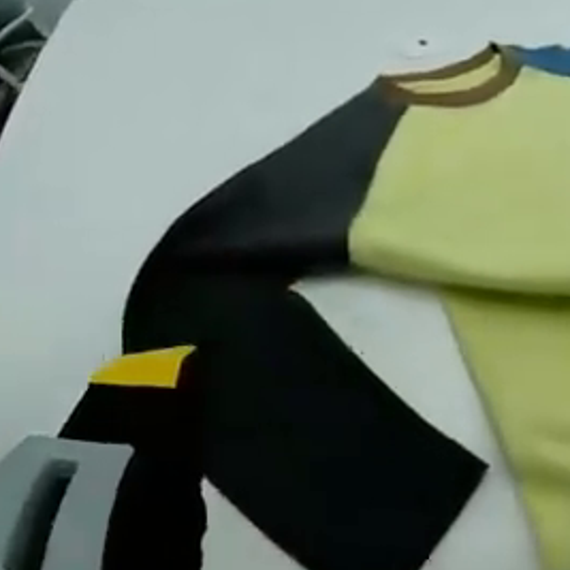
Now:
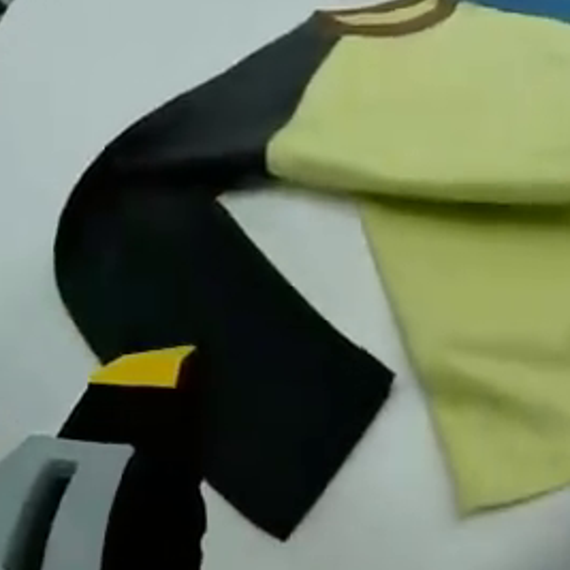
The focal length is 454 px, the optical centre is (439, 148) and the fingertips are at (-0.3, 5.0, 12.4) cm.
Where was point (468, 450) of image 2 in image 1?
[554, 527]
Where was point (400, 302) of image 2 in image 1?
[489, 394]
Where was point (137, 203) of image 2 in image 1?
[212, 290]
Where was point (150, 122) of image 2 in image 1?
[219, 199]
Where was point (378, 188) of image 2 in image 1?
[457, 280]
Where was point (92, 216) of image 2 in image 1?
[163, 298]
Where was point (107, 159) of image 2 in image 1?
[175, 237]
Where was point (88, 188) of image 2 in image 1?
[156, 267]
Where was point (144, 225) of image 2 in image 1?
[220, 314]
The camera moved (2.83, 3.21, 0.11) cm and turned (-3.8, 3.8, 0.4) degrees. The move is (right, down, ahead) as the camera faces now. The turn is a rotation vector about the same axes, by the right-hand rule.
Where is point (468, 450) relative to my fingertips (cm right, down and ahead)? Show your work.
Same point in image 1: (554, 527)
Lens distortion: too large to triangulate
Depth by eye ~ 14.6 cm
Right of the camera ~ 1.1 cm
Down from the camera ~ 11.6 cm
Offset = (right, down, depth) - fingertips = (1.1, 11.6, 14.6) - (-0.3, 5.0, 12.4) = (1.4, 6.6, 2.2) cm
If I closed now, would that point be between the fingertips? no
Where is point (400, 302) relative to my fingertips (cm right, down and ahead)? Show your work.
Same point in image 1: (489, 394)
Lens distortion: too large to triangulate
Depth by eye ~ 19.2 cm
Right of the camera ~ -1.7 cm
Down from the camera ~ 6.8 cm
Offset = (right, down, depth) - fingertips = (-1.7, 6.8, 19.2) - (-0.3, 5.0, 12.4) = (-1.4, 1.8, 6.8) cm
If I closed now, would that point be between the fingertips? no
